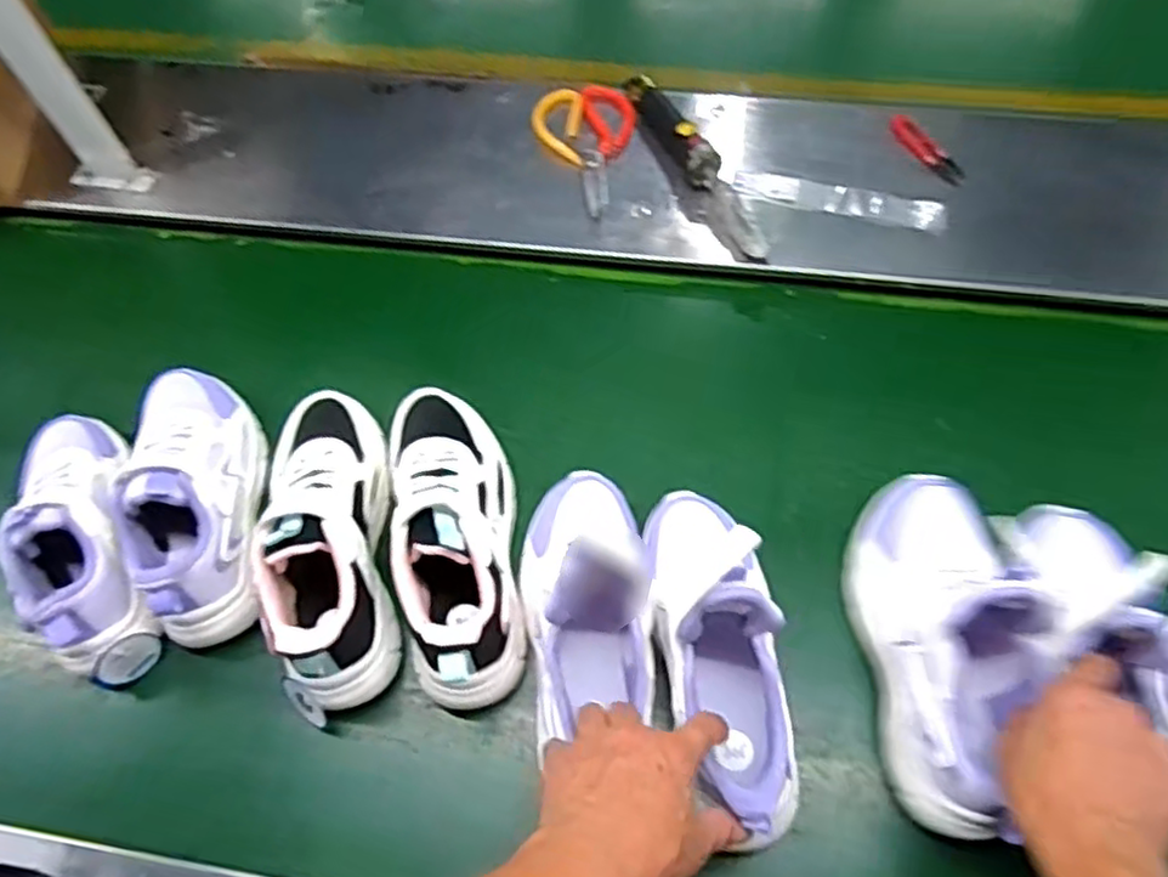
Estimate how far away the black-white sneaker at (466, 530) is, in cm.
62.1
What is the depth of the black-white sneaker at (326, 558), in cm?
62.1
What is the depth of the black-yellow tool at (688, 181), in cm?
80.6
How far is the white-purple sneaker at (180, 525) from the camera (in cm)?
64.4
